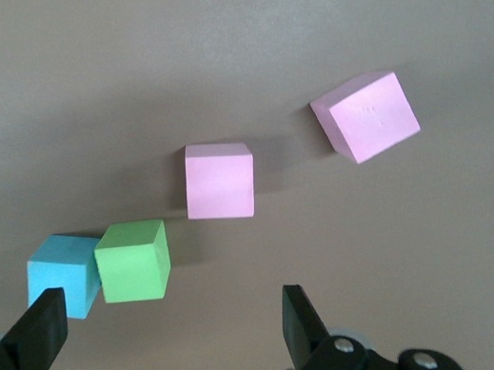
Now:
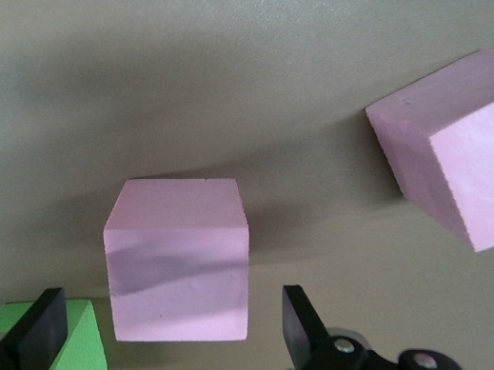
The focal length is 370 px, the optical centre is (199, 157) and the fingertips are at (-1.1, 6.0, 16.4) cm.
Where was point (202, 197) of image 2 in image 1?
[228, 148]
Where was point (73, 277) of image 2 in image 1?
[153, 204]
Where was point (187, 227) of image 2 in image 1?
[224, 156]
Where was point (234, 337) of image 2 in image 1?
[247, 214]
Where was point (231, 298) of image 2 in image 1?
[245, 192]
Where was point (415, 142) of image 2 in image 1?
[326, 113]
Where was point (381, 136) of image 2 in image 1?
[317, 116]
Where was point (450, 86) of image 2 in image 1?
[345, 88]
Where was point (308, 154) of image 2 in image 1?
[283, 129]
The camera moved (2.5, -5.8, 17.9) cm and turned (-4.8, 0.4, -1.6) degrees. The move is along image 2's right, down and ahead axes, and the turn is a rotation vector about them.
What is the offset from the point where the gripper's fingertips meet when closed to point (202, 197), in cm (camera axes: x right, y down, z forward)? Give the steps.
In image 1: (228, 148)
Lens distortion: small
With the camera's turn undone = (228, 148) rotated by (4.8, -0.4, 1.6) degrees = (226, 118)
Shift in y = 118 - 197 = -79 px
Pixels from centre = 118 - 157 = -39 px
Depth = (focal length * move down - pixels from centre * move ahead) / shift = (370 * (-5.8) - (-39) * 17.9) / (-79) = (-2146 - (-698.1)) / (-79) = -1447.9 / (-79) = 18.3 cm
Right of the camera = (x - centre x) * depth / focal length = (202 - 199) * 18.3 / 370 = 0.1 cm
Down from the camera = (y - centre y) * depth / focal length = (197 - 157) * 18.3 / 370 = 2.0 cm
From the fingertips = (right, down, depth) - fingertips = (0.1, 2.0, 18.3) - (-1.1, 6.0, 16.4) = (1.2, -4.0, 1.9) cm
Between the fingers? no
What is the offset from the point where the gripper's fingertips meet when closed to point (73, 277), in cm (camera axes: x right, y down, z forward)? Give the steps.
In image 1: (153, 204)
Lens distortion: small
With the camera's turn undone = (153, 204) rotated by (4.8, -0.4, 1.6) degrees = (150, 171)
Shift in y = 171 - 277 = -106 px
Pixels from centre = 171 - 157 = 14 px
Depth = (focal length * move down - pixels from centre * move ahead) / shift = (370 * (-5.8) - 14 * 17.9) / (-106) = (-2146 - 250.6) / (-106) = -2396.6 / (-106) = 22.6 cm
Right of the camera = (x - centre x) * depth / focal length = (73 - 199) * 22.6 / 370 = -7.7 cm
Down from the camera = (y - centre y) * depth / focal length = (277 - 157) * 22.6 / 370 = 7.3 cm
From the fingertips = (right, down, depth) - fingertips = (-7.7, 7.3, 22.6) - (-1.1, 6.0, 16.4) = (-6.6, 1.3, 6.2) cm
Between the fingers? no
